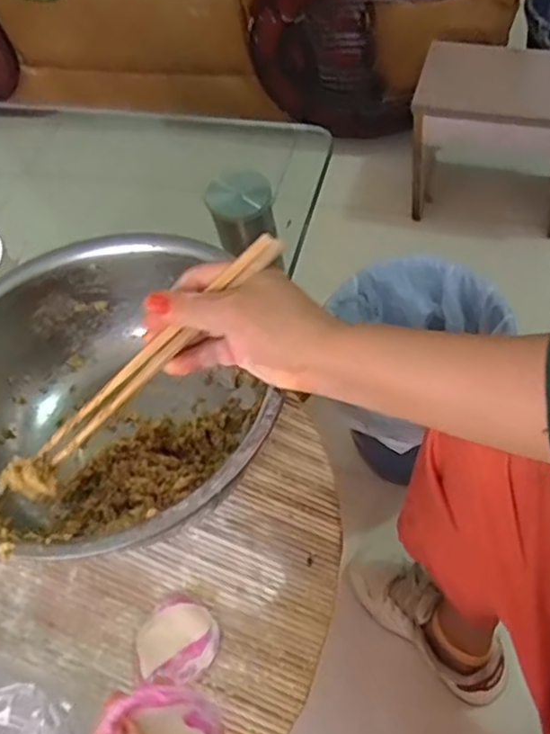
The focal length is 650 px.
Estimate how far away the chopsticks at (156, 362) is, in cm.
42.5
